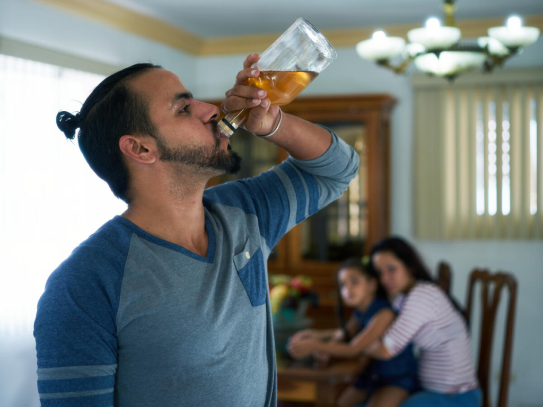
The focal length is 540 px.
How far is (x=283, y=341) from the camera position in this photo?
8.04ft

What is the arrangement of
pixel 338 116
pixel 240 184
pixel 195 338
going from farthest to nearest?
pixel 338 116 → pixel 240 184 → pixel 195 338

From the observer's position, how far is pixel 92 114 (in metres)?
1.04

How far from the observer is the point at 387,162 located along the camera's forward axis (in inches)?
152

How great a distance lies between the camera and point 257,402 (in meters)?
1.01

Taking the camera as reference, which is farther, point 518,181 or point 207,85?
point 207,85

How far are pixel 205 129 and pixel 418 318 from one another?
1.47 m

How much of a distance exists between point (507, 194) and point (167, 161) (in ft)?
10.8

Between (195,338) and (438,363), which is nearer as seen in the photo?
(195,338)

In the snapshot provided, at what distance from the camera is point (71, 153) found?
3121mm

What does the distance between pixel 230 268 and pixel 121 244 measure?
0.69 feet

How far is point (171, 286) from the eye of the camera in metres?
0.92

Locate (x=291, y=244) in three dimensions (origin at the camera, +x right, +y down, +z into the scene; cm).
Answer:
(14, 29, 381)

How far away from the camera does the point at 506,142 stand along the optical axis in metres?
3.73

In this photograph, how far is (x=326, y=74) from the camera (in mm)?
4109

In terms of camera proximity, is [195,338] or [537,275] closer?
[195,338]

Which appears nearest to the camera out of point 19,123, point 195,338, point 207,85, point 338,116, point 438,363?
point 195,338

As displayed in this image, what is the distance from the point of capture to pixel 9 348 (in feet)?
9.21

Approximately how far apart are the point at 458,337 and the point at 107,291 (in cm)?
178

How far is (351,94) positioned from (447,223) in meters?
1.16

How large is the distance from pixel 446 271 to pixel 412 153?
1.29m

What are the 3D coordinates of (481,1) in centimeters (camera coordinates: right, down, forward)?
(128, -123, 327)

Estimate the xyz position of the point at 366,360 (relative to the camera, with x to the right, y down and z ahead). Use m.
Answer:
(0.41, 0.67, 2.30)
